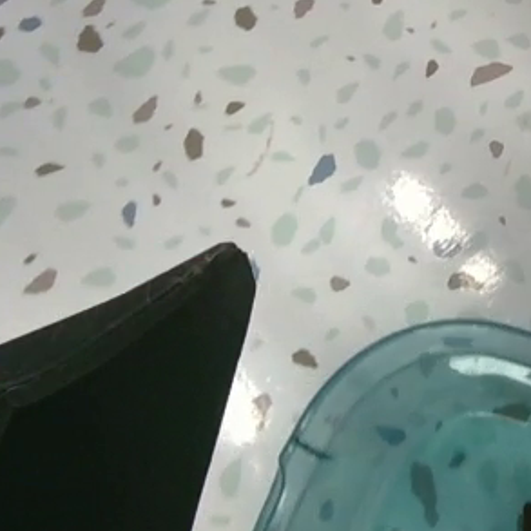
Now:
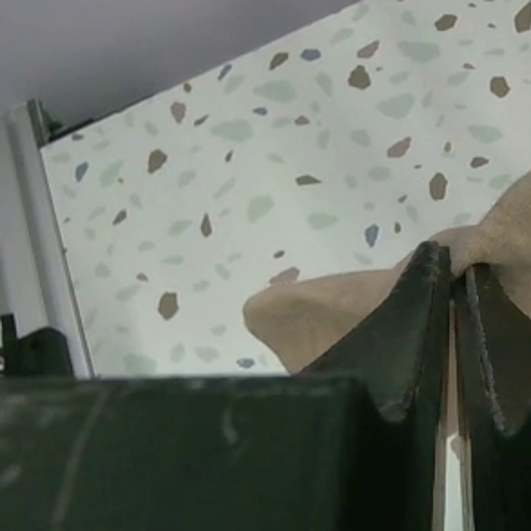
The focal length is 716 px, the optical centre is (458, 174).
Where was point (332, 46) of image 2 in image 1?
[53, 9]
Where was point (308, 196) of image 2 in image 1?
[53, 186]
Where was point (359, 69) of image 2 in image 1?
[88, 30]
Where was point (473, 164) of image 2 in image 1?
[229, 110]
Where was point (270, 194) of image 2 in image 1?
[9, 194]
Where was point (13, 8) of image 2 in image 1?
out of view
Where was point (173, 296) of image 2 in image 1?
out of view
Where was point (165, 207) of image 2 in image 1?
out of view
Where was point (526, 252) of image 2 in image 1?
moved
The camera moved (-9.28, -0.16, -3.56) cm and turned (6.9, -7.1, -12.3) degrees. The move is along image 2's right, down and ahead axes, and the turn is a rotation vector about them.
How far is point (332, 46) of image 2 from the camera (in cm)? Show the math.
Match in image 1: (53, 9)
Lens distortion: too large to triangulate
Depth ≈ 56.4 cm
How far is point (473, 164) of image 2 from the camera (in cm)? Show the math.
Match in image 1: (229, 110)
Lens distortion: small
Without the rotation = (229, 110) rotated by (-6.9, 7.1, 12.3) degrees = (333, 160)
Shift in x = 333 - 473 = -140 px
Pixels from centre = 333 - 458 = -125 px
Depth = (focal length × move right - pixels from centre × move ahead) / shift = (716 × (-9.28) - (-125) × (-3.56)) / (-140) = (-6644.48 - 445) / (-140) = -7089.48 / (-140) = 50.6 cm
